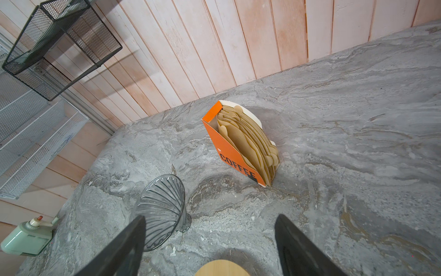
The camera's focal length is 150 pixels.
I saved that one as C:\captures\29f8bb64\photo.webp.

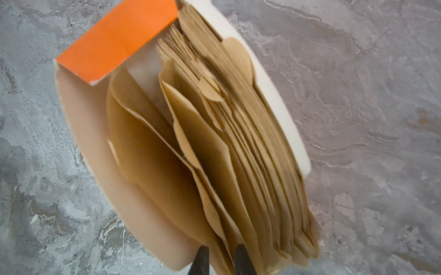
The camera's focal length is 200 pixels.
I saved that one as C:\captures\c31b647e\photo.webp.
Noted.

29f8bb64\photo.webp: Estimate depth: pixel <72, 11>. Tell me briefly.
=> It's about 400 mm away.
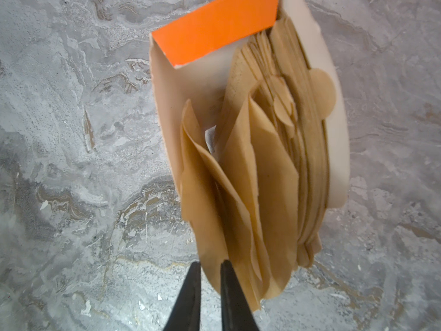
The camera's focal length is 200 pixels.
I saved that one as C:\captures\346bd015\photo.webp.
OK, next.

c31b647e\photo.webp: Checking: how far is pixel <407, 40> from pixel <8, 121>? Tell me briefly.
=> About 489 mm apart.
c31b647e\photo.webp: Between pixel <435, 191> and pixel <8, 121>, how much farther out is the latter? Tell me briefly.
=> My estimate is 189 mm.
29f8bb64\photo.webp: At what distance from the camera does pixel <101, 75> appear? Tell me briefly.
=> Approximately 611 mm.
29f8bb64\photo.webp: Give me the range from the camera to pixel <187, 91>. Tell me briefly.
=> Looks like 573 mm.
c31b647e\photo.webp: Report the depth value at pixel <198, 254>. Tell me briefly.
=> 85 mm, roughly.
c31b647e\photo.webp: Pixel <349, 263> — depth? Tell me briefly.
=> 121 mm from the camera.
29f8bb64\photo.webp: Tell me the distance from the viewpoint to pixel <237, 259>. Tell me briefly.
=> Roughly 227 mm.
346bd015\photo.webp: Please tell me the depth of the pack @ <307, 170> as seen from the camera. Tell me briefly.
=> That's 91 mm.
